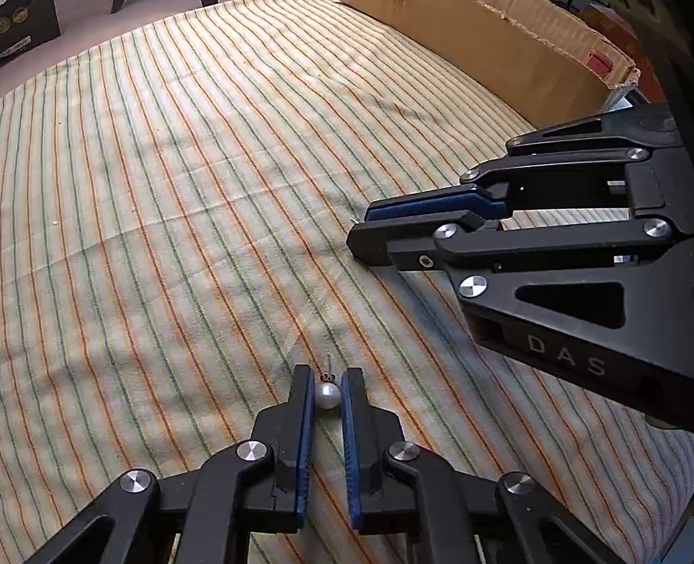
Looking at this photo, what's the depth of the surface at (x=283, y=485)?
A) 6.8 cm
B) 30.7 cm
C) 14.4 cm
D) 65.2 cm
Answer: A)
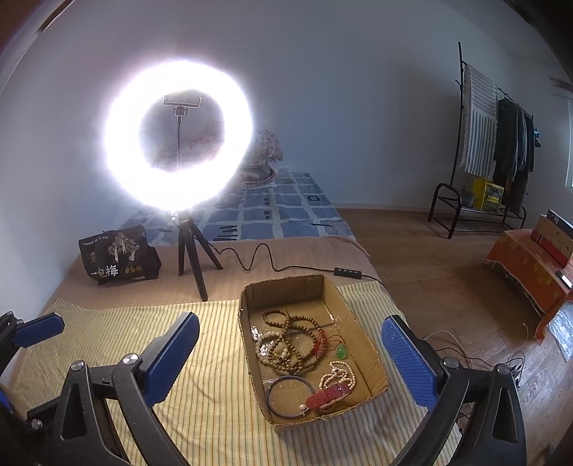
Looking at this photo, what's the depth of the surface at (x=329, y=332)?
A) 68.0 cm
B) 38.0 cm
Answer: B)
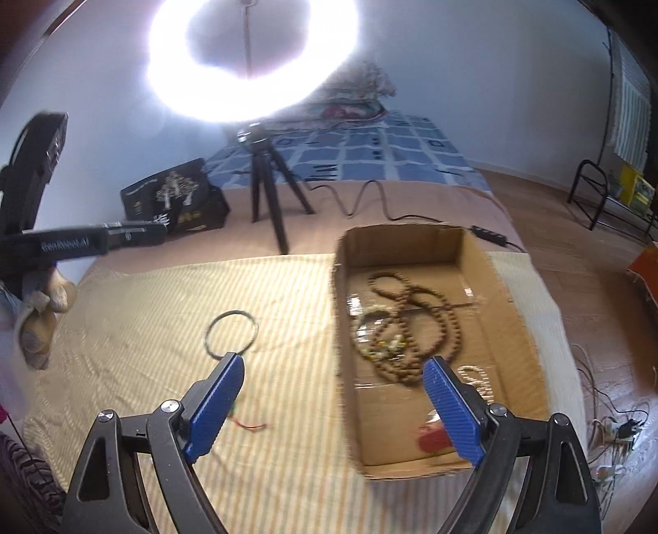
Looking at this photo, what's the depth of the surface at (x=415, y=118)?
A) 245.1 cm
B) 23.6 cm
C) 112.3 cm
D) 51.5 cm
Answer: C)
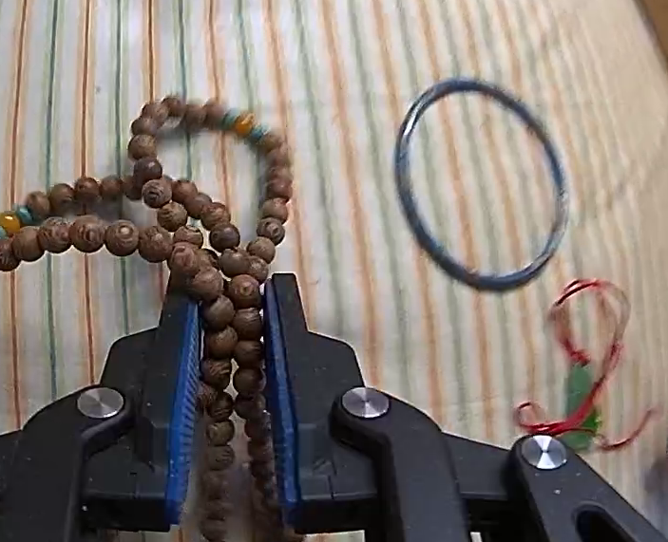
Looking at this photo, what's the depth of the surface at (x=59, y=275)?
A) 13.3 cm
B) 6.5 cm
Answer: A)
